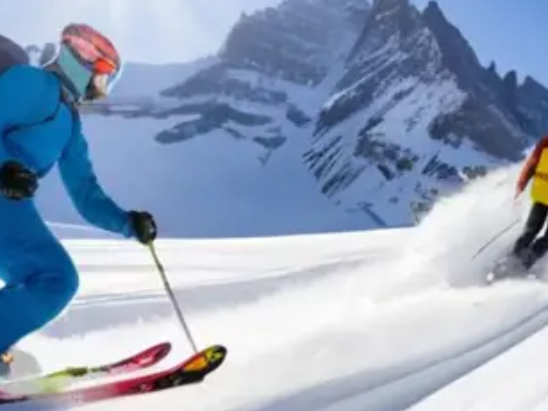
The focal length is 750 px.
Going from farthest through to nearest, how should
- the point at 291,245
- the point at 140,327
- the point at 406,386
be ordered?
the point at 291,245
the point at 140,327
the point at 406,386

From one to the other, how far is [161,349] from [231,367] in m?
0.45

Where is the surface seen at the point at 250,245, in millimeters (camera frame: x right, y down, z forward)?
(-460, 815, 15011)

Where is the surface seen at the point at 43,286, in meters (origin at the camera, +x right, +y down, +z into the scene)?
(-0.99, 0.35, 3.23)

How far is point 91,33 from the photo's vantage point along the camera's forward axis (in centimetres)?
370

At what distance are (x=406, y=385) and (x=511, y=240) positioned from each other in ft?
21.3

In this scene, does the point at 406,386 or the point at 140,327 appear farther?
the point at 140,327

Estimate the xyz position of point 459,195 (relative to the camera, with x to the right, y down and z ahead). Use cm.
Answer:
(271, -14, 1081)

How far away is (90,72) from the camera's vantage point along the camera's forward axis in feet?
12.0

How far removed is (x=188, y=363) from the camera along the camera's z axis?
11.9ft

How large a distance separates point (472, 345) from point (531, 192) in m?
5.57

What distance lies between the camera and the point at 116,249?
1352cm

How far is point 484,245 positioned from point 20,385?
22.4 feet

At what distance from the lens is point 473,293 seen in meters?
6.81

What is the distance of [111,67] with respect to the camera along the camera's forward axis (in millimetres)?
3764

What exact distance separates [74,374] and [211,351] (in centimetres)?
69

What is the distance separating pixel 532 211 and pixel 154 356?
6.43 meters

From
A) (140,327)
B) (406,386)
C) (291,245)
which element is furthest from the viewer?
(291,245)

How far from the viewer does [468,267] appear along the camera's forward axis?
8.82 metres

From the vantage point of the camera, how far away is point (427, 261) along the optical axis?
29.7 ft

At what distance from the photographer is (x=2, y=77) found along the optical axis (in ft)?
10.6

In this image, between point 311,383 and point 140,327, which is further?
point 140,327
